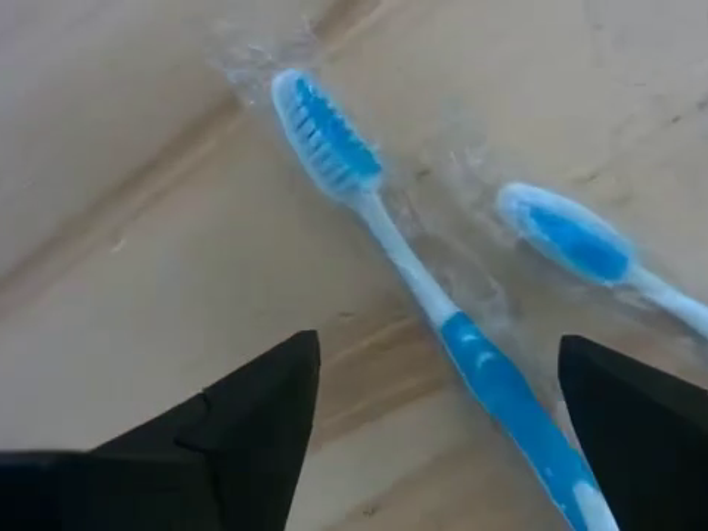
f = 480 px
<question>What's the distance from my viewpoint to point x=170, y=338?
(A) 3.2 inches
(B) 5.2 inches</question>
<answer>(B) 5.2 inches</answer>
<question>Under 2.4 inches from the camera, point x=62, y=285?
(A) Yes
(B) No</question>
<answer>(B) No</answer>
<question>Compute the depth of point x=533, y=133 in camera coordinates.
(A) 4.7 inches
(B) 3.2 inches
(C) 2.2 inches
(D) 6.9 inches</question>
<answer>(A) 4.7 inches</answer>
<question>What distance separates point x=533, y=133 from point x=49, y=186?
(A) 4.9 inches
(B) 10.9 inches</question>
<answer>(A) 4.9 inches</answer>
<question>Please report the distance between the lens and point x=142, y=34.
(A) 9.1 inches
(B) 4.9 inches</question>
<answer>(B) 4.9 inches</answer>
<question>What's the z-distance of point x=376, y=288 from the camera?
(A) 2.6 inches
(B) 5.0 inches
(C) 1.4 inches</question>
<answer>(B) 5.0 inches</answer>
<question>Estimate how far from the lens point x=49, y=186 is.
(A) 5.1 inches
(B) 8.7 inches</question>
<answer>(A) 5.1 inches</answer>
